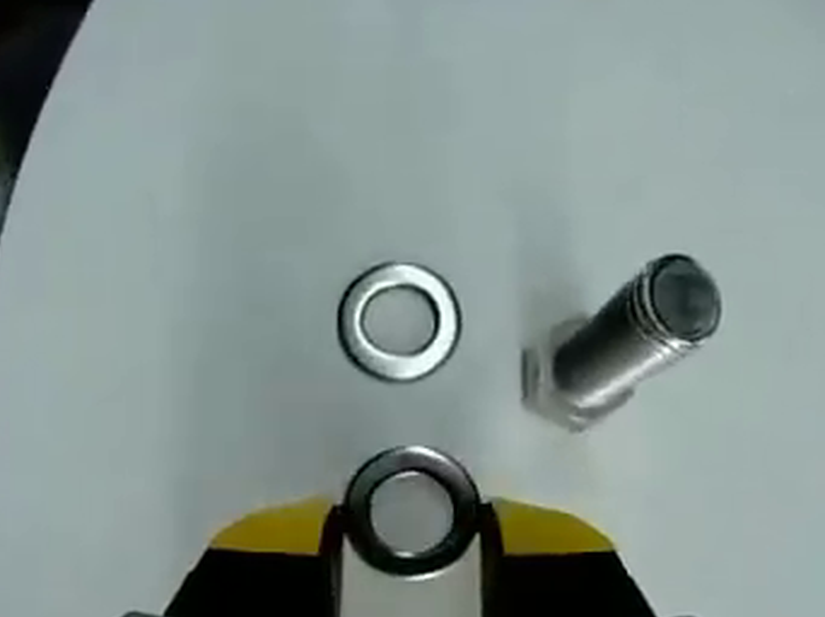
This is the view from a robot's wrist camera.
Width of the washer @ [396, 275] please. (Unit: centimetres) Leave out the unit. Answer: 3.6
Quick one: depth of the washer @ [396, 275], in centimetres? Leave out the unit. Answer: 15.9
